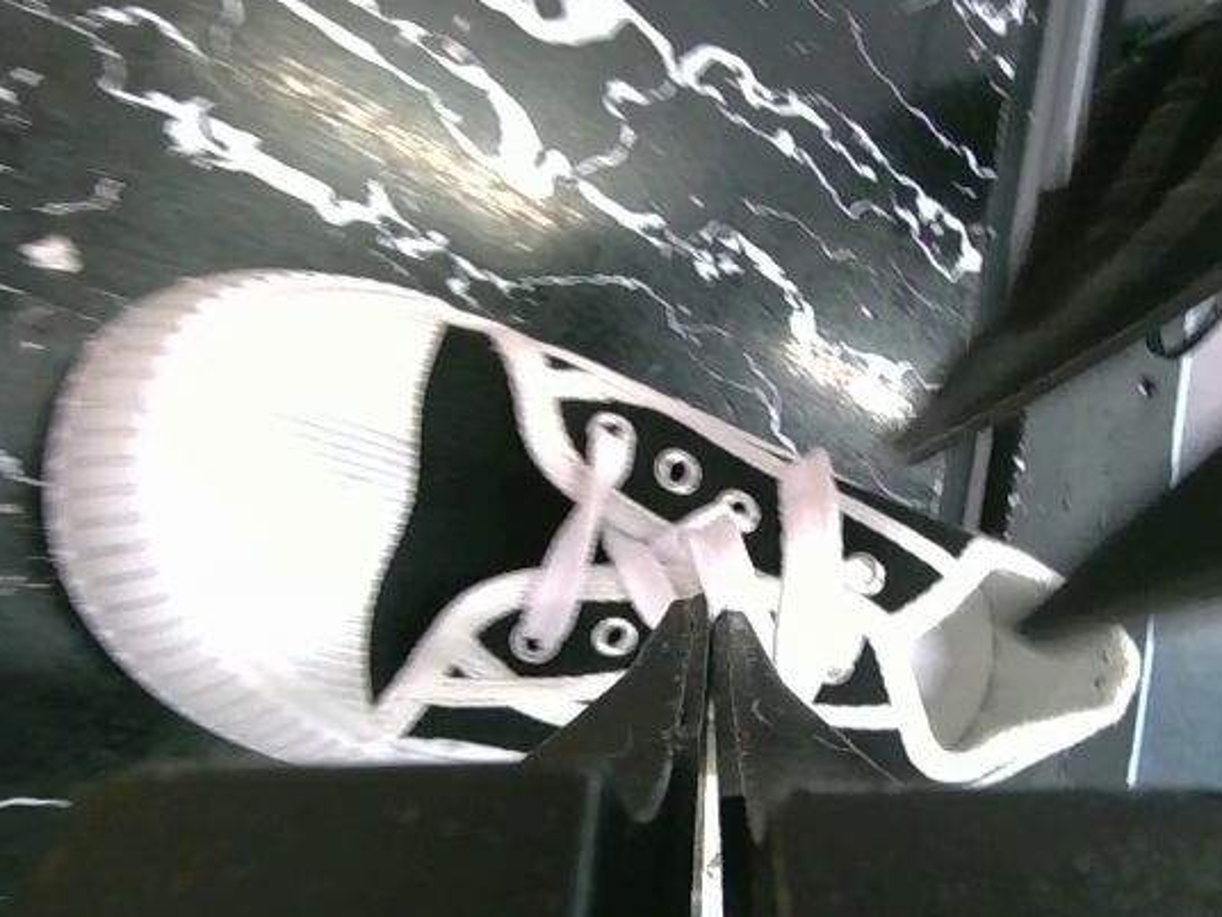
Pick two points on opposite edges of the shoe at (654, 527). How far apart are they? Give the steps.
True span: about 18.2 cm
Edge pixels: (47, 509), (988, 538)
Span in the image = sqrt((988 - 47)^2 + (538 - 509)^2) = 941 px
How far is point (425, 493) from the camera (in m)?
0.159
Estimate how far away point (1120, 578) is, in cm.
14.9
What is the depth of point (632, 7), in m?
0.238
